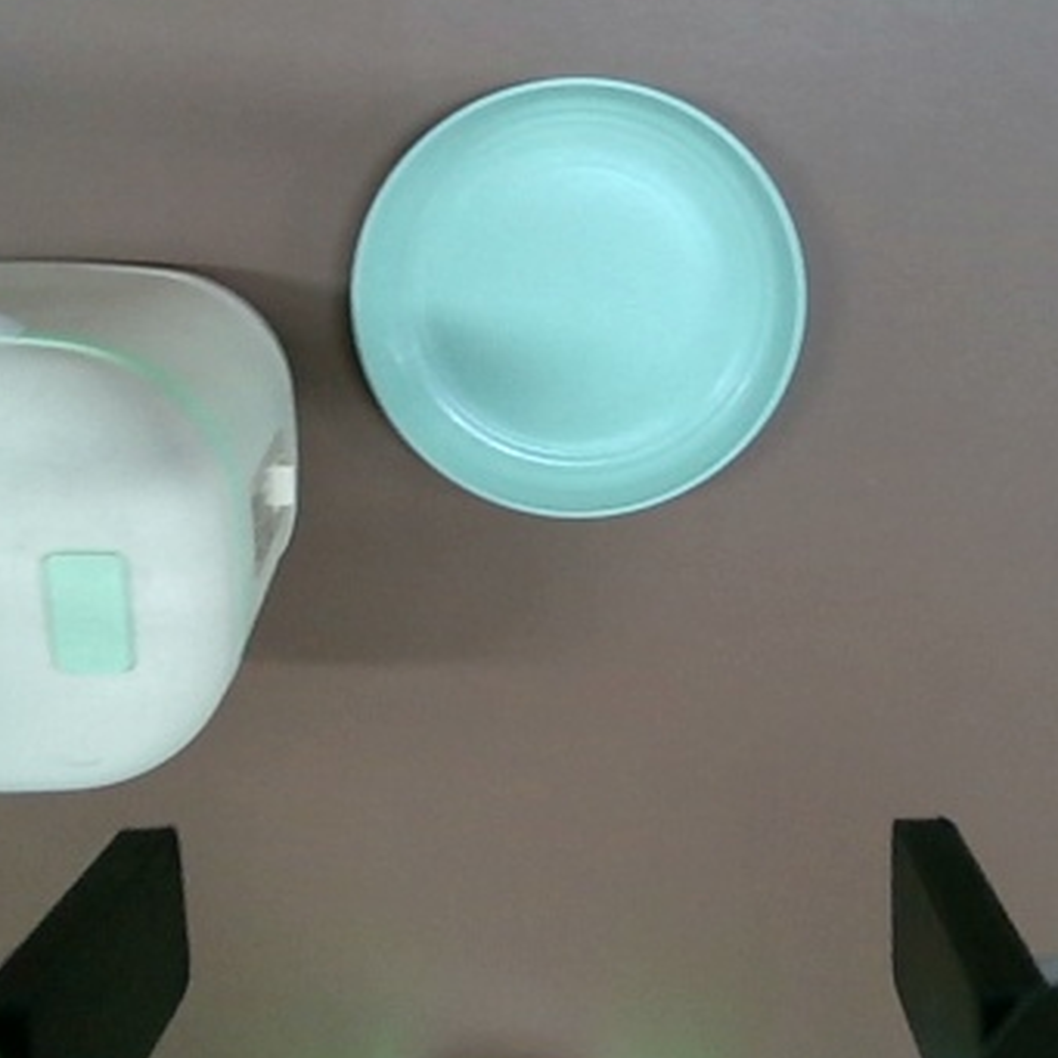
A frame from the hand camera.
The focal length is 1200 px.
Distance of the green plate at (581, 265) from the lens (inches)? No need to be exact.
21
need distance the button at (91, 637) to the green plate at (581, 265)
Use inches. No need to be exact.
10
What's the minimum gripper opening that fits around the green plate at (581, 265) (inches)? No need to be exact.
8
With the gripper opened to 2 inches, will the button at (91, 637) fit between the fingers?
Yes.
